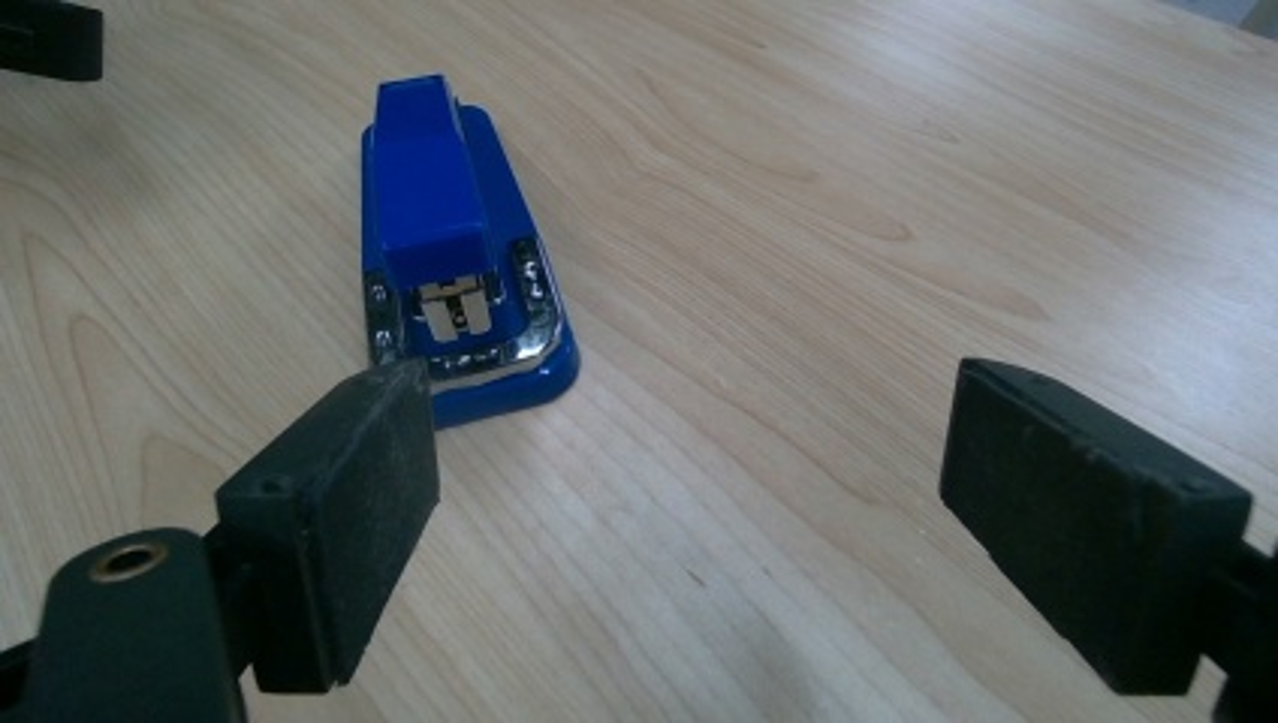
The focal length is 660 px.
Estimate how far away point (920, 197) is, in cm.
23.8
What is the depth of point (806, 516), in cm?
16.6
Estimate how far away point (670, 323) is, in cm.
20.3
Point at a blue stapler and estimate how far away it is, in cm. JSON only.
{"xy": [462, 305], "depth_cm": 16.2}
